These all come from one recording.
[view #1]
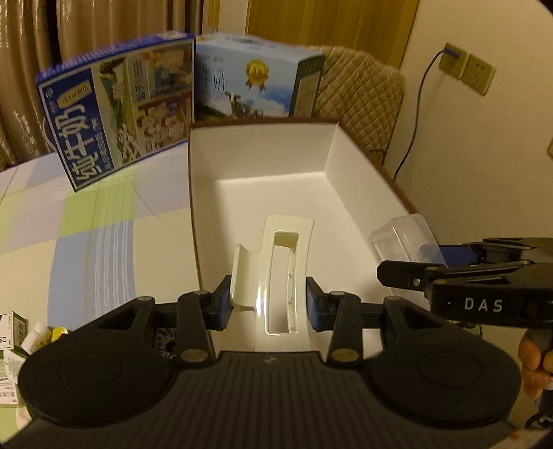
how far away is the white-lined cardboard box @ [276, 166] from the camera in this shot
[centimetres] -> 44.6 cm.
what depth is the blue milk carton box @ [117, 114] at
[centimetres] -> 35.5 cm.
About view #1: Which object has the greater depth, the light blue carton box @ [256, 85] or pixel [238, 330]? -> The light blue carton box @ [256, 85].
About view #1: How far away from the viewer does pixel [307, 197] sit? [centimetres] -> 43.7 cm.
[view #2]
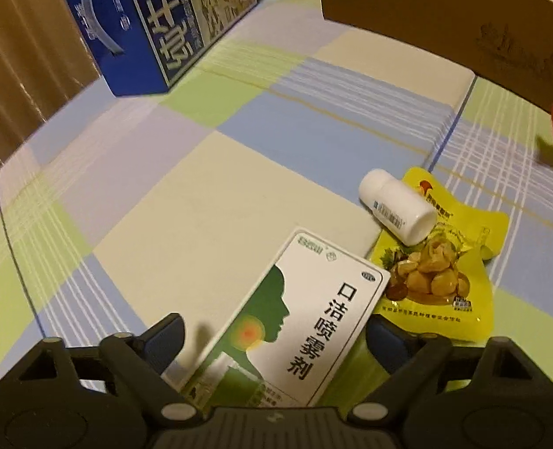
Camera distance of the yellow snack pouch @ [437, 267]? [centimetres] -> 15.9 cm.
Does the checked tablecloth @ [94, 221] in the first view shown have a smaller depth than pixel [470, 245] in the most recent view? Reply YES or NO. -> NO.
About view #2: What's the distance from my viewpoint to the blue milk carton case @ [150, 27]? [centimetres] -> 27.4 cm.
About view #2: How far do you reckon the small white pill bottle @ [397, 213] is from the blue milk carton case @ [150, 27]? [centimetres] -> 29.4 cm.
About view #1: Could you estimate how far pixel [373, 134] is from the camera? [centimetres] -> 72.6 cm.
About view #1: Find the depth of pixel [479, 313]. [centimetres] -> 8.7 cm.
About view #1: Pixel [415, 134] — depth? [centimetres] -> 69.0 cm.
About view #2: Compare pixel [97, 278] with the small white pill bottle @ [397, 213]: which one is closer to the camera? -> The small white pill bottle @ [397, 213].
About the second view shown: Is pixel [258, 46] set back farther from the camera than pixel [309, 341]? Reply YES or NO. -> YES.
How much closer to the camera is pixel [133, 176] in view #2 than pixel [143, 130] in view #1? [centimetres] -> 15.5 cm.
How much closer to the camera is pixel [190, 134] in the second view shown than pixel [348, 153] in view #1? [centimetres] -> 11.7 cm.
